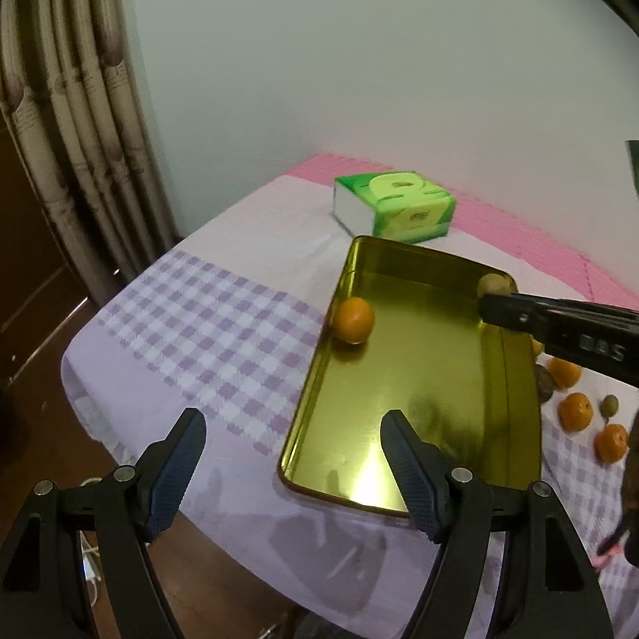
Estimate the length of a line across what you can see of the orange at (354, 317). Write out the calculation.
Real size ~ 3.9 cm
Edge pixels: (343, 341), (364, 300)
Size in the image = sqrt((364 - 343)**2 + (341 - 300)**2) = 46 px
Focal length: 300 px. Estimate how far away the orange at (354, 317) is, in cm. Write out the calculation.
Distance from the camera = focal length * real size / size in the image = 300 * 3.9 / 46 = 25.4 cm
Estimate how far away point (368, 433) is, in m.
0.214
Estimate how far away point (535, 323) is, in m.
0.113
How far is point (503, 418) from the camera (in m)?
0.208
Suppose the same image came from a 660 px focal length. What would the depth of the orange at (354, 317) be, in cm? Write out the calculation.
Distance from the camera = focal length * real size / size in the image = 660 * 3.9 / 46 = 56.0 cm
